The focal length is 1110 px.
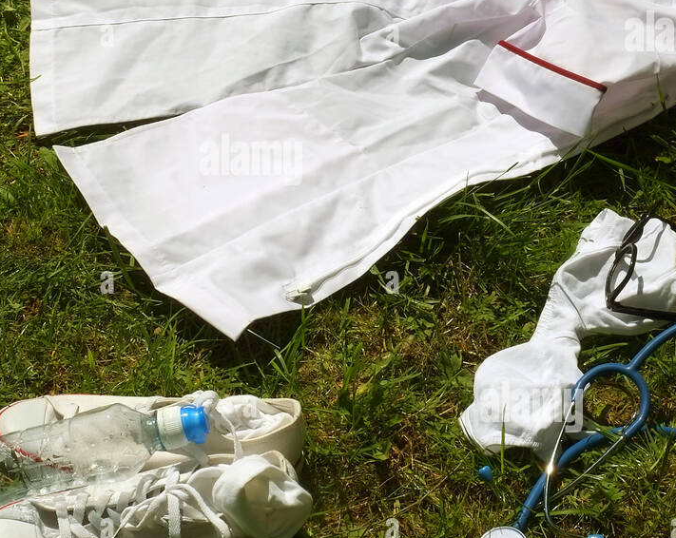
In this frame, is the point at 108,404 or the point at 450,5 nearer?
the point at 108,404

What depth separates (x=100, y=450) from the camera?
103 inches

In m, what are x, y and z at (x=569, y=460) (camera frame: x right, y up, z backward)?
(0.55, -0.46, -2.76)

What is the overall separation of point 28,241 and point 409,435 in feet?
3.66

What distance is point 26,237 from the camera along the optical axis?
291cm

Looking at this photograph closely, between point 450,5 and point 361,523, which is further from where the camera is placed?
point 450,5

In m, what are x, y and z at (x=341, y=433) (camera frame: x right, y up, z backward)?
(0.01, -0.40, -2.76)

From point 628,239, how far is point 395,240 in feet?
1.99

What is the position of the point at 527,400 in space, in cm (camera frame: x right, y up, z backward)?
(45, -32, -276)

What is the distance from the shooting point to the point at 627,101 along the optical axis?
315 centimetres

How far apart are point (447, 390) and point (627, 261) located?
584mm

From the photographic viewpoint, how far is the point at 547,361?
9.33 feet

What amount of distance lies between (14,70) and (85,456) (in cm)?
122

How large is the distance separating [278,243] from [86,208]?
0.54 meters

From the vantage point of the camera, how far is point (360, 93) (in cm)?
316

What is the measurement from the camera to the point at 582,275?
2.96 metres

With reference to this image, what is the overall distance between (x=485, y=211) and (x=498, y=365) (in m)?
0.42

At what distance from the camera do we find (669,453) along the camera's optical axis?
9.24ft

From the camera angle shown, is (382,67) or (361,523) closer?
(361,523)

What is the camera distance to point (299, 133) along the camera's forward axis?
305 centimetres

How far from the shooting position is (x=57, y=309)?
9.35 feet
